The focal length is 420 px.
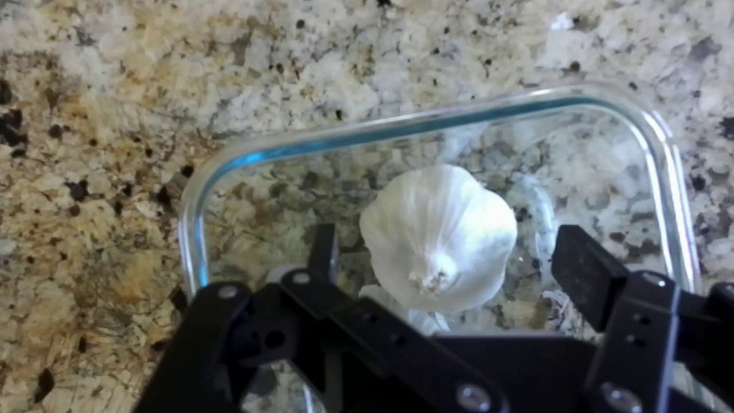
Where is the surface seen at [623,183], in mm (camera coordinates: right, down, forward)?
(115, -11, 192)

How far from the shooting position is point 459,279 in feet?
0.521

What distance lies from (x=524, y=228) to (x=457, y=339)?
11.6cm

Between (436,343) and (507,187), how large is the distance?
128mm

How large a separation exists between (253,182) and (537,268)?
0.141 metres

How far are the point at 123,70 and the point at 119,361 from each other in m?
0.147

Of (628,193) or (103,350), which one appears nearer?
(628,193)

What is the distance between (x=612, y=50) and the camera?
19.2 centimetres

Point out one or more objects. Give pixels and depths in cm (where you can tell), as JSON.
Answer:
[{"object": "whitish garlic bulb", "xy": [441, 241], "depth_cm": 15.8}, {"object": "clear rectangular glass bowl", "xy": [401, 123]}]

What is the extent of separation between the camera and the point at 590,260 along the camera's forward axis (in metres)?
0.136

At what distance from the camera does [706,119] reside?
18.9 cm

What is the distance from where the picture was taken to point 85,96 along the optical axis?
21.5cm

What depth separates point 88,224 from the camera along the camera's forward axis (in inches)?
8.44

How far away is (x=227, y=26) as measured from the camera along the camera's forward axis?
208 millimetres

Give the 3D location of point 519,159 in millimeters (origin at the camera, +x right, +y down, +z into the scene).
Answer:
(69, -22, 195)

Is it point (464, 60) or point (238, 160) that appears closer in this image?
point (238, 160)

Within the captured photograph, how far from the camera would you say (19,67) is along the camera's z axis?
0.715ft

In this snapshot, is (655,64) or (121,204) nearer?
(655,64)
